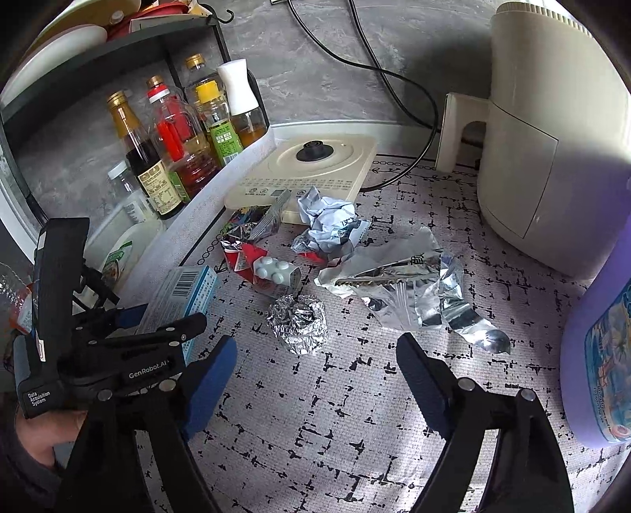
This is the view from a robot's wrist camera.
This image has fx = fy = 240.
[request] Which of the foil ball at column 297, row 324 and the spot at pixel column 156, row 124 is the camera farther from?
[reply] spot at pixel column 156, row 124
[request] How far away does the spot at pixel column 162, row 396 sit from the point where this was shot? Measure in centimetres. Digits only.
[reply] 6.1
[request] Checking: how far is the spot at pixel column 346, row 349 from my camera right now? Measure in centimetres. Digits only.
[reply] 17.6
